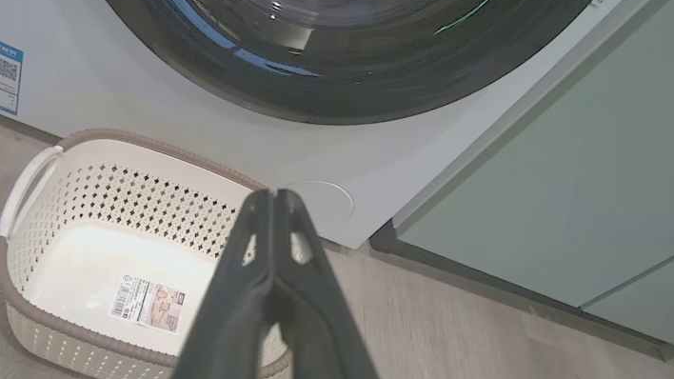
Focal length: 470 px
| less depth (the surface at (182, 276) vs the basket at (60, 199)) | basket at (60, 199) |
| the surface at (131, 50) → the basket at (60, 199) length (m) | 0.186 |
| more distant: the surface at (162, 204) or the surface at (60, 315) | surface at (162, 204) |
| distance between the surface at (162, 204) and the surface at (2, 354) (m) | 0.228 |
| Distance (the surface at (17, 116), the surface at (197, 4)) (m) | 0.328 |
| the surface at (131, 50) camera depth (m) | 0.487 |
